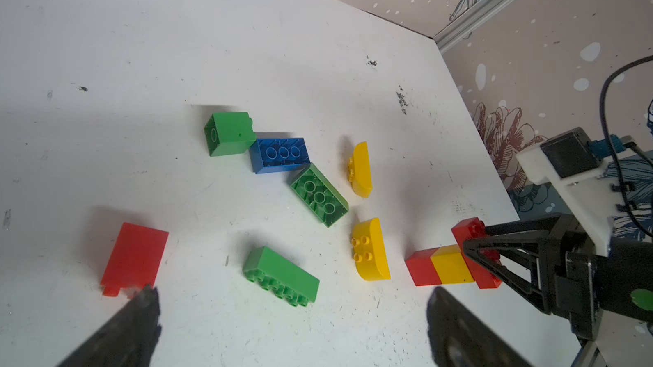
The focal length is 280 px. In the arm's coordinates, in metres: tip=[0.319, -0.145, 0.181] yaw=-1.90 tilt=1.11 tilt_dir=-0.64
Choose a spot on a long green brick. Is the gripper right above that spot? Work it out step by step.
Long green brick: at (269, 269)
Going straight down, the gripper lands at: (178, 314)
Gap right in the picture ≈ 0.062 m
Gap up in the picture ≈ 0.033 m
Picture right, in the arm's axes = (cos(yaw), sin(yaw)) = (cos(-1.90), sin(-1.90)) = (-0.323, -0.946)
Picture up, in the arm's axes = (-sin(yaw), cos(yaw)) = (0.946, -0.323)
Move = gap right × picture right + gap up × picture up = 0.062 × (-0.323, -0.946) + 0.033 × (0.946, -0.323) = (0.011, -0.069) m
Goal = tip + move = (0.319, -0.145) + (0.011, -0.069) = (0.330, -0.214) m
Distance to move = √(0.011² + (-0.069)²) = 0.070 m
Lined up (within 0.02 m)? 0.070 ≥ 0.02, so no
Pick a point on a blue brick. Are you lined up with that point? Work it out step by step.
Blue brick: at (278, 154)
Going straight down, the gripper lands at: (178, 314)
Gap right in the picture ≈ 0.071 m
Gap up in the picture ≈ 0.145 m
Picture right, in the arm's axes = (cos(yaw), sin(yaw)) = (cos(-1.90), sin(-1.90)) = (-0.323, -0.946)
Picture up, in the arm's axes = (-sin(yaw), cos(yaw)) = (0.946, -0.323)
Move = gap right × picture right + gap up × picture up = 0.071 × (-0.323, -0.946) + 0.145 × (0.946, -0.323) = (0.114, -0.114) m
Goal = tip + move = (0.319, -0.145) + (0.114, -0.114) = (0.433, -0.259) m
Distance to move = √(0.114² + (-0.114)²) = 0.161 m
Lined up (within 0.02 m)? 0.161 ≥ 0.02, so no
